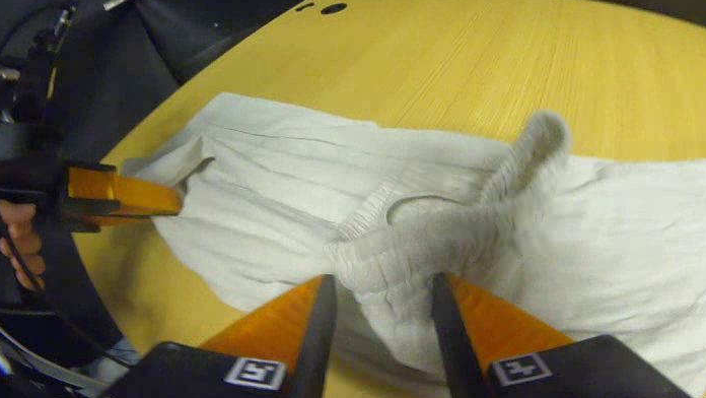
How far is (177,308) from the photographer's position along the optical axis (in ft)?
0.797

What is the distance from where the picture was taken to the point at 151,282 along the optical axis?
10.51 inches

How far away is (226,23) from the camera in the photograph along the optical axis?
0.704m

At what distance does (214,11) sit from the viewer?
26.42 inches

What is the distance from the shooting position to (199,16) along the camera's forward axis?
68.2cm

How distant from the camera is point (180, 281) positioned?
25.7 centimetres

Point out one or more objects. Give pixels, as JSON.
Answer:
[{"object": "light wooden table", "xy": [634, 62]}]
